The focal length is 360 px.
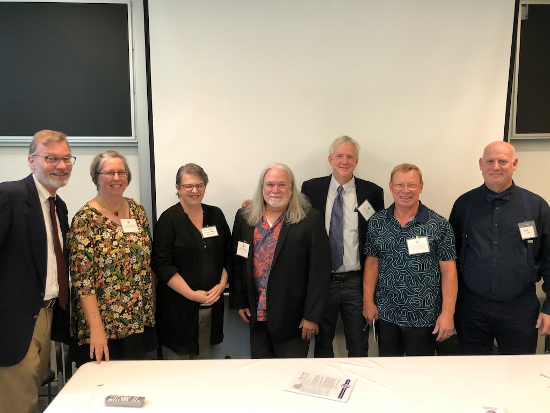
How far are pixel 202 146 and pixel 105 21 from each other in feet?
3.84

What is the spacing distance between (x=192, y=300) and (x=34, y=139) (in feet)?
3.90

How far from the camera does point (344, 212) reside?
94.6 inches

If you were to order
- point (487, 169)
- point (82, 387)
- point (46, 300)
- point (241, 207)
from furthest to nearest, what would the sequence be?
1. point (241, 207)
2. point (487, 169)
3. point (46, 300)
4. point (82, 387)

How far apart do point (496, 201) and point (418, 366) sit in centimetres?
117

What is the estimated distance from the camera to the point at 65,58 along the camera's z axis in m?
2.68

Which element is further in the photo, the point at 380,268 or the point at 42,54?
the point at 42,54

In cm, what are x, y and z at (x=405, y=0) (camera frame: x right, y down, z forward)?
(94, -148, 256)

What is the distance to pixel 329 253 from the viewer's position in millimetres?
2145

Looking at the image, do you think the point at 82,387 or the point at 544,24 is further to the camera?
the point at 544,24

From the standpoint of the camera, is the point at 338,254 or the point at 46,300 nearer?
the point at 46,300

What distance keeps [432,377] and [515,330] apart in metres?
0.99

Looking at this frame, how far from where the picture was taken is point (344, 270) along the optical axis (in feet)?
7.79

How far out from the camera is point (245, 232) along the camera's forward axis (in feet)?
7.10

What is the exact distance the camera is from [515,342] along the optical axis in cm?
216

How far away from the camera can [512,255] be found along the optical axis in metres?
2.12

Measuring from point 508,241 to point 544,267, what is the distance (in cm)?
31

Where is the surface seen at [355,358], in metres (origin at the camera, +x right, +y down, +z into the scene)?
(0.38, 0.72, 1.70)

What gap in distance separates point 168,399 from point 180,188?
112 centimetres

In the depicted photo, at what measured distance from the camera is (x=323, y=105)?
8.68 ft

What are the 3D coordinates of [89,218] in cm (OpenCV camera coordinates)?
(-93, 6, 181)

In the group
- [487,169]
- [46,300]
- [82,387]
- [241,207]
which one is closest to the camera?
[82,387]

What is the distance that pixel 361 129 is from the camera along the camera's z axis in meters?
2.68
